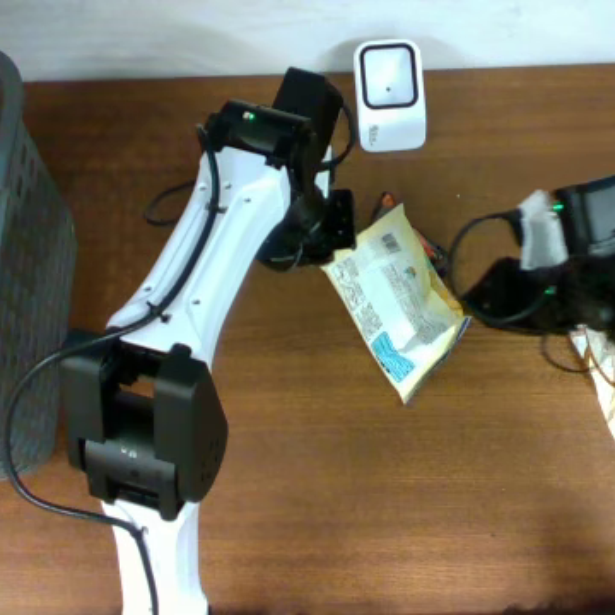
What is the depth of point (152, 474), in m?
0.52
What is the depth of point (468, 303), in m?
0.82
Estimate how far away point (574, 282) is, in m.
0.68
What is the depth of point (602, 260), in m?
0.64
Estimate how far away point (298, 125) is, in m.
0.60
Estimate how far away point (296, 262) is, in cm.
78.3
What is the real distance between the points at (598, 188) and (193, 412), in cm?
36.3
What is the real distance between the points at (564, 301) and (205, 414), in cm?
34.5
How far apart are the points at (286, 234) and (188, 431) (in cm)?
28.7
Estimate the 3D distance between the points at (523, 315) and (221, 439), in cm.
31.5
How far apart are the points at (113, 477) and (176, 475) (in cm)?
5.0
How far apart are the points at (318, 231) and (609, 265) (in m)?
0.28
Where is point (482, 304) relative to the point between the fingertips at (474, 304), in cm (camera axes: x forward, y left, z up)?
0.2, -0.9, 0.0
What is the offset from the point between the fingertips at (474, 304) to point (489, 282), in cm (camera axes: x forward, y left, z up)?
-5.0, -1.0, 2.2
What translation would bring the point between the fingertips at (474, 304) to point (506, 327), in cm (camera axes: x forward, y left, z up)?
-9.6, -2.0, -2.1
